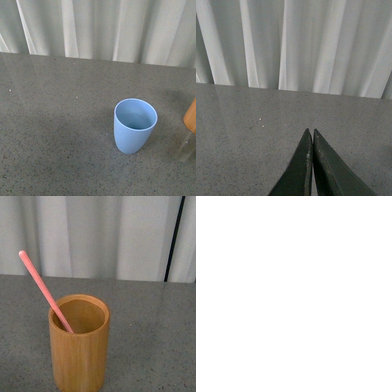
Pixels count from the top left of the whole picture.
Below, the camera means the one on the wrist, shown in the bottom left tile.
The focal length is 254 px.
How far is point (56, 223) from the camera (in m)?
0.56
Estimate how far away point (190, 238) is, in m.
0.55
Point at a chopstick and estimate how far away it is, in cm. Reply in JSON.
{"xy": [43, 287], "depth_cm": 32.0}
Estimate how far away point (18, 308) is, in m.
0.54
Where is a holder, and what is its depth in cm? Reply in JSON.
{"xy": [79, 346], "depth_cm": 30.2}
